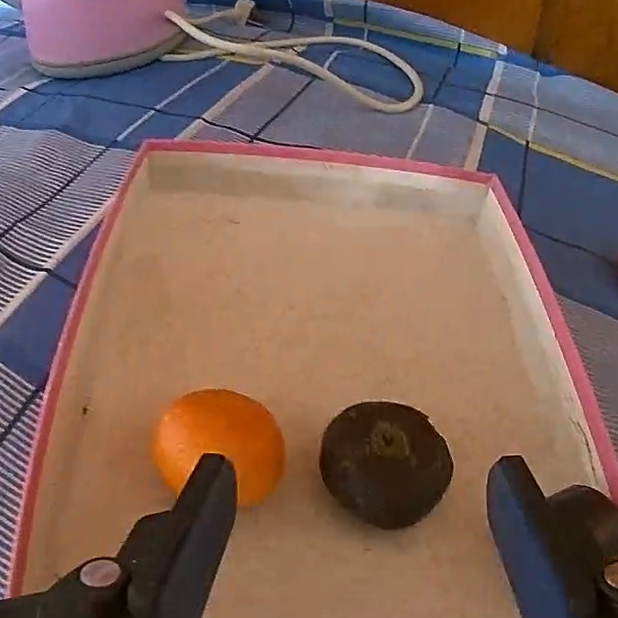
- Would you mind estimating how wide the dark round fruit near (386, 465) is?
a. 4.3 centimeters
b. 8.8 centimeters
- a. 4.3 centimeters
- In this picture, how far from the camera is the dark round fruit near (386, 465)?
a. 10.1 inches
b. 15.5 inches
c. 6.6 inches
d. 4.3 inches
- c. 6.6 inches
